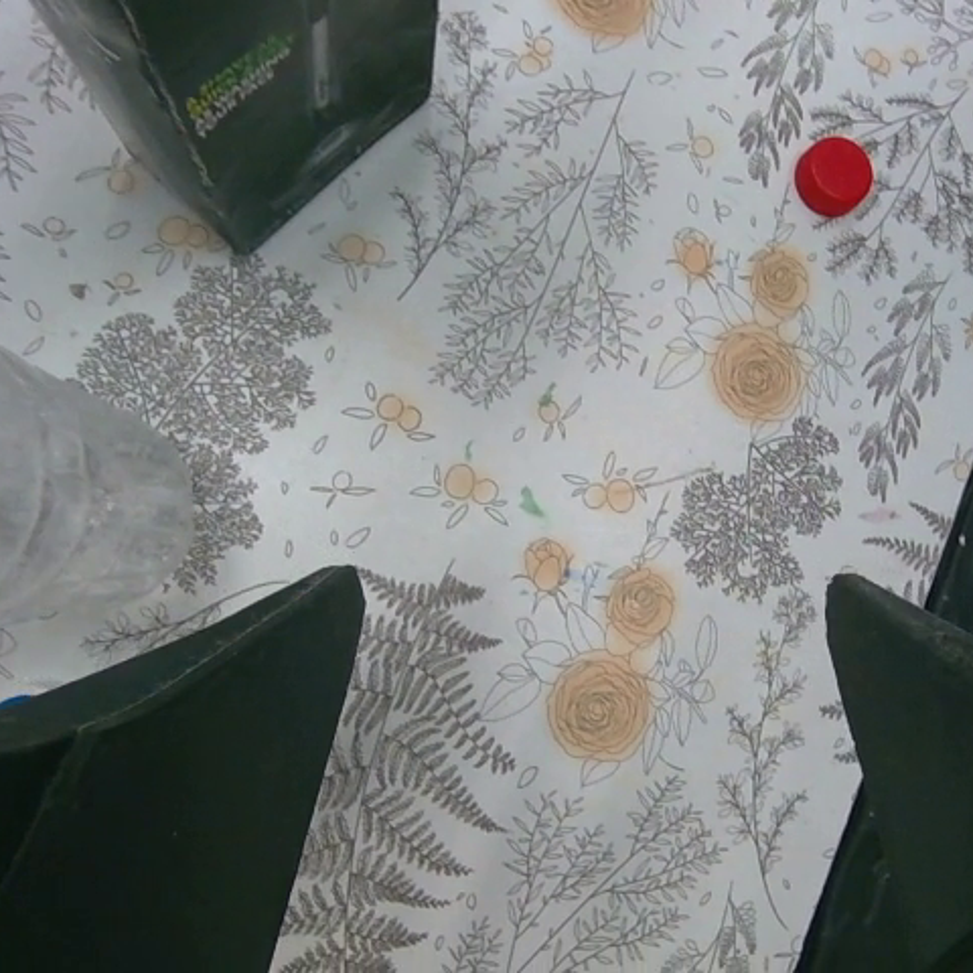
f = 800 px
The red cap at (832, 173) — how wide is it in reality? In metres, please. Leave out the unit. 0.033
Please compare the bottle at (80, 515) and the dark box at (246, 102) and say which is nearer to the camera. bottle
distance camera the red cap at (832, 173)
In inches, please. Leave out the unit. 13.1
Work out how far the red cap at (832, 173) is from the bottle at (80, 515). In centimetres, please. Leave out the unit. 30.1
